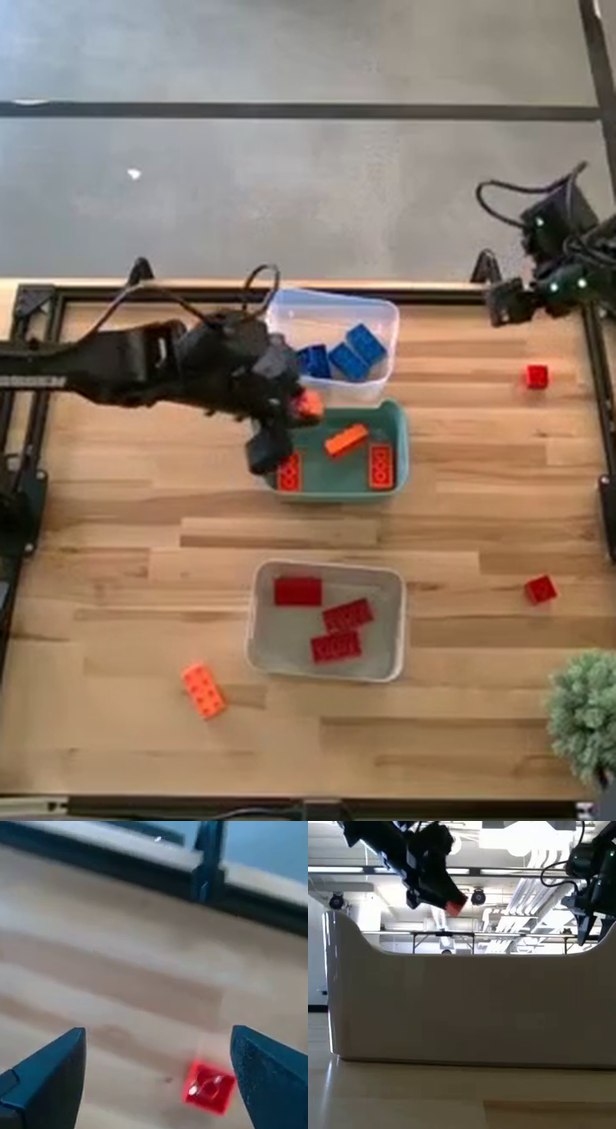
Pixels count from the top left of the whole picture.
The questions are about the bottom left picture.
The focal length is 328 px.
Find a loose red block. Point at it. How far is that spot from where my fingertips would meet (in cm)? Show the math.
Where the fingertips would meet: at (162, 1040), depth ≈ 10.9 cm
Loose red block: at (207, 1086), depth ≈ 25.2 cm
Ahead = object depth - fingertip depth = 25.2 - 10.9 = 14.3 cm
Right of the fingertips ≈ 4.9 cm
Down from the fingertips ≈ 6.0 cm
Total distance = √(ahead² + right² + down²) = √(14.3² + 4.9² + 6.0²) = 16.3 cm
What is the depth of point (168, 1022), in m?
0.277
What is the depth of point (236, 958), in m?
0.277
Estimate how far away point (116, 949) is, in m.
0.283
